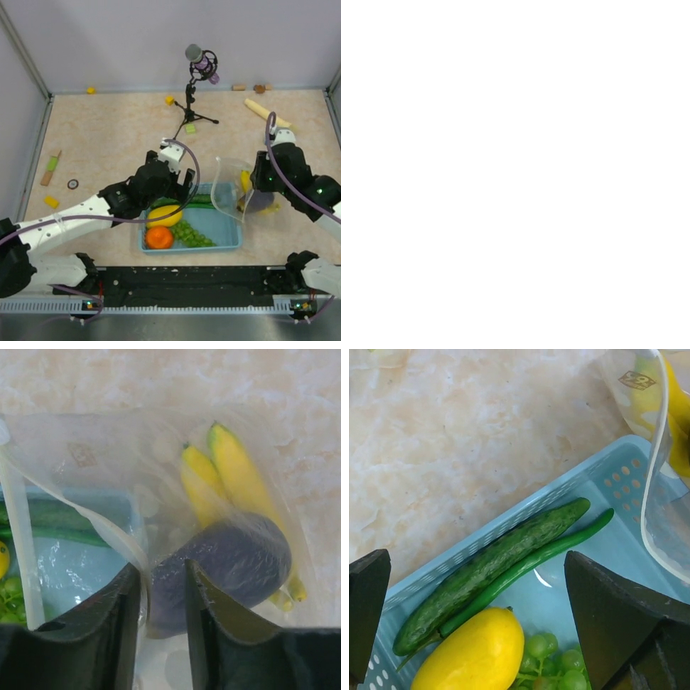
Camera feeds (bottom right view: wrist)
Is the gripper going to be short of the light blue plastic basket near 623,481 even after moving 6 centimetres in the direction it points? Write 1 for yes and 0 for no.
1
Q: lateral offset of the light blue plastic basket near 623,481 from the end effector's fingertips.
135 millimetres right.
